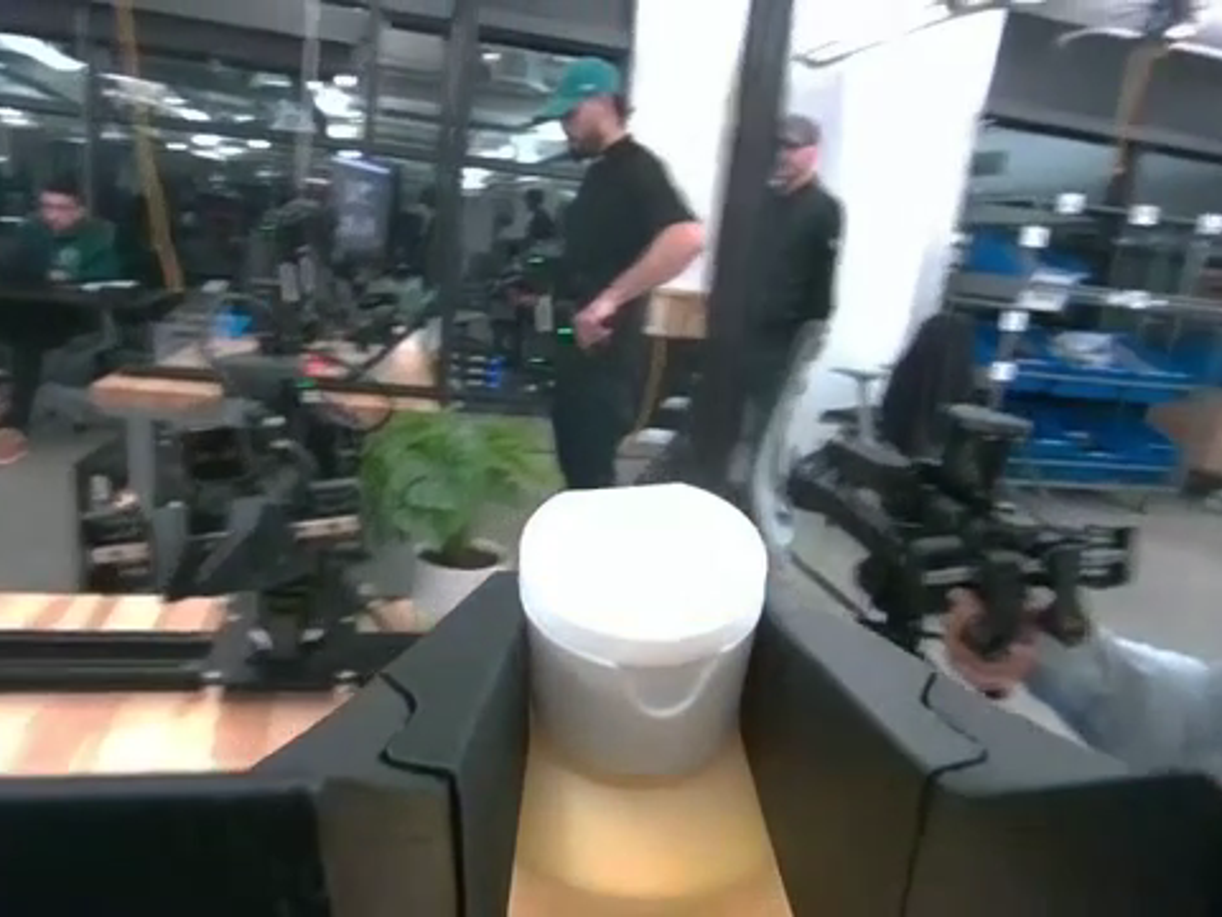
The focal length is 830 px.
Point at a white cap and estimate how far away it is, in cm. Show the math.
Location: (640, 556)
Opposite edges: (520, 574), (765, 574)
Apparent span = 765 − 520 = 245 px
Real span ≈ 2.7 cm
Depth = focal length × real span ÷ apparent span = 830 × 2.7 ÷ 245 = 9.1 cm
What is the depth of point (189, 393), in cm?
192.9
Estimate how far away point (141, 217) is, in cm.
419.9
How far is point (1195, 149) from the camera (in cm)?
470.0
